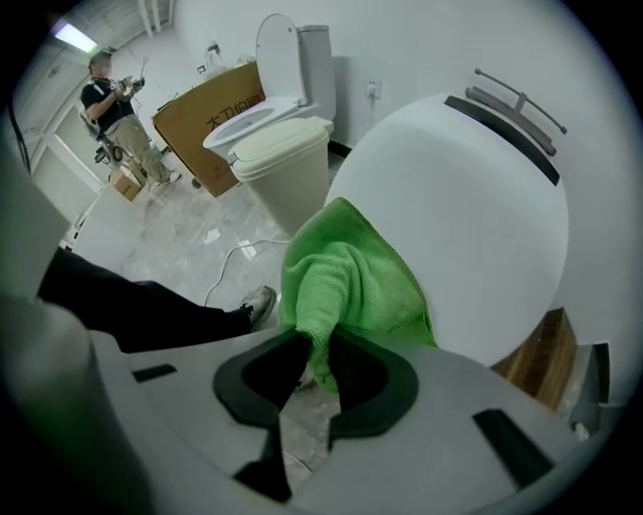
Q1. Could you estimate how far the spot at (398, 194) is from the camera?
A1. 147 millimetres.

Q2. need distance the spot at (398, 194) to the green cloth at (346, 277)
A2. 110 millimetres.

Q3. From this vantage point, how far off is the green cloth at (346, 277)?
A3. 109 millimetres.

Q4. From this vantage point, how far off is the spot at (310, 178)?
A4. 433 millimetres.

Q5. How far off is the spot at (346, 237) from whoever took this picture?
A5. 121 millimetres.

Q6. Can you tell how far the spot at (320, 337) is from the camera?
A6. 91 millimetres.

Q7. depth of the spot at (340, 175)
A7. 173 millimetres.

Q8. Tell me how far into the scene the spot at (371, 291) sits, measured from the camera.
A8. 113 millimetres.

